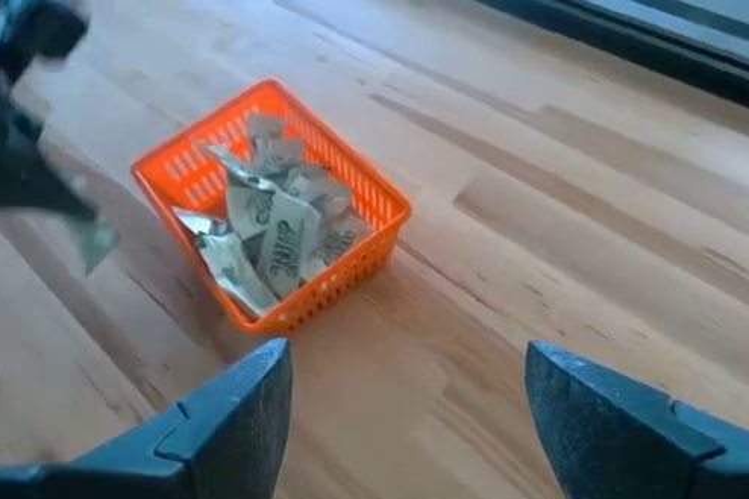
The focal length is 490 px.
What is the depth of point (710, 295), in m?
0.282
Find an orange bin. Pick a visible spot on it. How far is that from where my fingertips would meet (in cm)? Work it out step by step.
Where the fingertips would meet: pixel (417, 359), depth ≈ 10.9 cm
Orange bin: pixel (181, 175), depth ≈ 33.2 cm
Forward = object depth - fingertip depth = 33.2 - 10.9 = 22.3 cm
Right of the fingertips ≈ -13.8 cm
Down from the fingertips ≈ -8.6 cm
Total distance = √(forward² + right² + down²) = √(22.3² + (-13.8)² + (-8.6)²) = 27.6 cm
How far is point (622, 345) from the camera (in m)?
0.276
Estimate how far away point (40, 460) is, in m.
0.290
